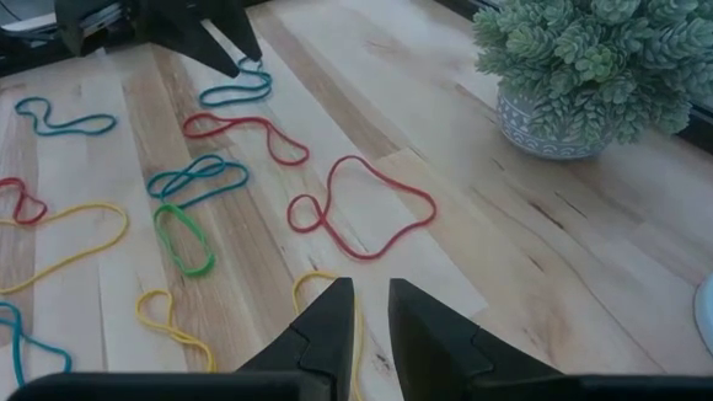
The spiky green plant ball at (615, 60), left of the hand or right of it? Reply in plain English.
Aligning the TCP with the spiky green plant ball at (615, 60) requires a shift to the right.
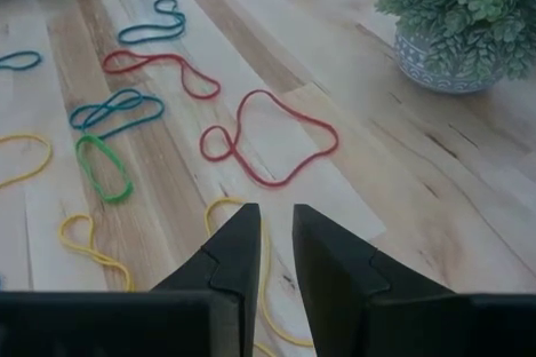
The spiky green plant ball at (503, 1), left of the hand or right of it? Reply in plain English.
Aligning the TCP with the spiky green plant ball at (503, 1) requires a shift to the right.
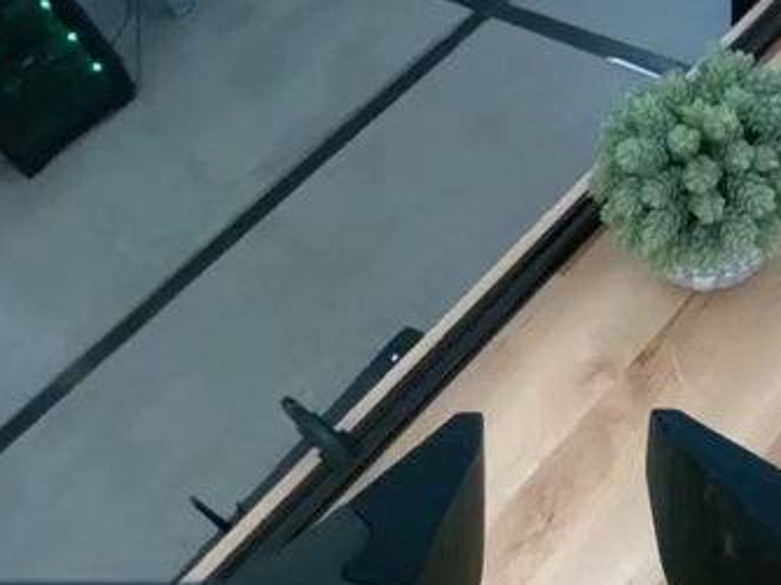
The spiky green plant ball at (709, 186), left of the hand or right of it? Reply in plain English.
Aligning the TCP with the spiky green plant ball at (709, 186) requires a shift to the right.
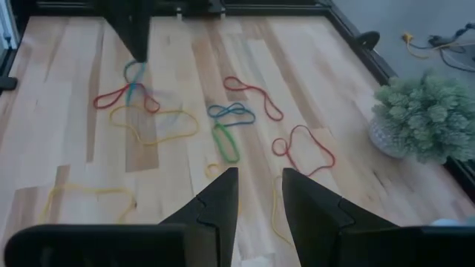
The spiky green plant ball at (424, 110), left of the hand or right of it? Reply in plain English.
Aligning the TCP with the spiky green plant ball at (424, 110) requires a shift to the right.
